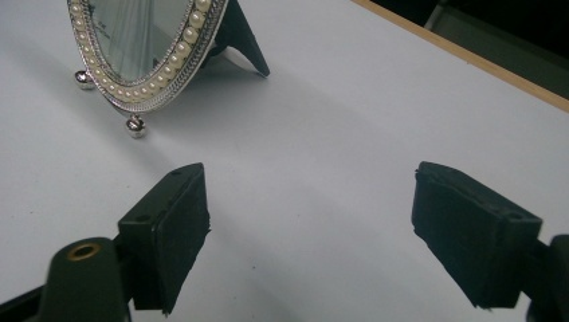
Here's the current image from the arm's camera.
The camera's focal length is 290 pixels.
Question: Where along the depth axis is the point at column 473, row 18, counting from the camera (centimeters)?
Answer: 139.3 cm

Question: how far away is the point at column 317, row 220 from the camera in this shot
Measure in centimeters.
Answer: 17.0 cm

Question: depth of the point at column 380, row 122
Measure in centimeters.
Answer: 24.3 cm

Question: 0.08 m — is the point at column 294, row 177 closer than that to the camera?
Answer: no

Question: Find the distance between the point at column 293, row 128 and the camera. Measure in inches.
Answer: 8.5 in

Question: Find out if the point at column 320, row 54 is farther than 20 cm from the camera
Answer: yes

